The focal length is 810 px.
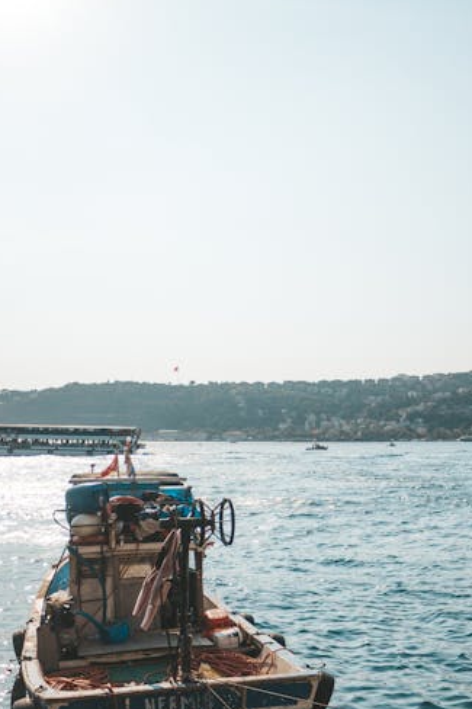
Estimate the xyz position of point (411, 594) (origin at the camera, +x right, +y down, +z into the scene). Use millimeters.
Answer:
(5626, 7725, 25687)

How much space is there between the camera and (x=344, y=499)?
202ft

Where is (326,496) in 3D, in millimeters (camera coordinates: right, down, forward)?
(7212, 11410, 64309)

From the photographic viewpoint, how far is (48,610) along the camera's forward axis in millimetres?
14462

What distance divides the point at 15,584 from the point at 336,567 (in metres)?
12.2

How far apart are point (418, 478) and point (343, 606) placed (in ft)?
184

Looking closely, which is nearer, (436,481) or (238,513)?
(238,513)

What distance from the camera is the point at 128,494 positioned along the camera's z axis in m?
15.8

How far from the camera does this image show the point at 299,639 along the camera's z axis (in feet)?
66.6

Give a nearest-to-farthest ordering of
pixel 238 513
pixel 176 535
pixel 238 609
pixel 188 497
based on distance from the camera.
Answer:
1. pixel 176 535
2. pixel 188 497
3. pixel 238 609
4. pixel 238 513

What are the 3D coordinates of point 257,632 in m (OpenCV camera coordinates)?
(0.38, 4.80, 13.89)

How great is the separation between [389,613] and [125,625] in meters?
11.4

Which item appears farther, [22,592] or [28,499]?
[28,499]

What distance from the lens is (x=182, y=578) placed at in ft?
35.6

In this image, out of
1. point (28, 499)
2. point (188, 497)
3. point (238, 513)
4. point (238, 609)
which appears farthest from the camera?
point (28, 499)

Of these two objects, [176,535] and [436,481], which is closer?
[176,535]

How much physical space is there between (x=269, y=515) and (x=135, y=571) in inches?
1510

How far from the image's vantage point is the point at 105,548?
13960 millimetres

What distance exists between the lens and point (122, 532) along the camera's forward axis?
14129 mm

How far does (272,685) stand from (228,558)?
81.3 feet

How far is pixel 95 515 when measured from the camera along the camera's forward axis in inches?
558

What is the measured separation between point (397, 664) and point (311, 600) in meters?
7.67

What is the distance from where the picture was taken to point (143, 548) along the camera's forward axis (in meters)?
14.1
